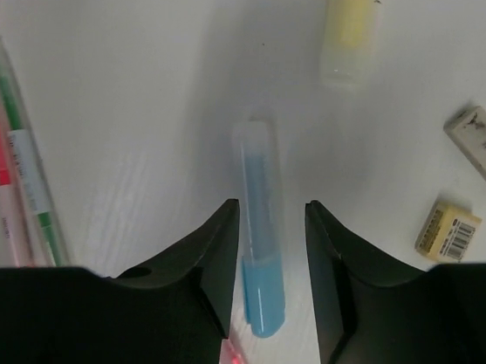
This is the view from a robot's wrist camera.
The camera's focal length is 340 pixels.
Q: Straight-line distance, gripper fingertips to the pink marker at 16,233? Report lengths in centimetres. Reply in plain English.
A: From the fingertips, the distance to the pink marker at 16,233 comes to 15.7 cm.
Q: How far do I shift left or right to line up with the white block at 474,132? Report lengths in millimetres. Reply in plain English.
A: The lateral move that lines the hand up with the white block at 474,132 is 110 mm right.
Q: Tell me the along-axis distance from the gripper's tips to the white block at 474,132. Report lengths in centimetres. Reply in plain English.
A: In the gripper's forward direction, the gap from the tips to the white block at 474,132 measures 5.0 cm.
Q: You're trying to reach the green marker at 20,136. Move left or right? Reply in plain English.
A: With the gripper as reference, the green marker at 20,136 sits to the left.
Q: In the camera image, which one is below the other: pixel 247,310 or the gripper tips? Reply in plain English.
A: In the camera image, pixel 247,310 is below the gripper tips.
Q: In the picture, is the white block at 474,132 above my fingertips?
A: Yes.
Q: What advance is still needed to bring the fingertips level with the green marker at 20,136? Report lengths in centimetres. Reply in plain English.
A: In the pointing direction, the distance still to close between the jaws and the green marker at 20,136 is 5.3 cm.
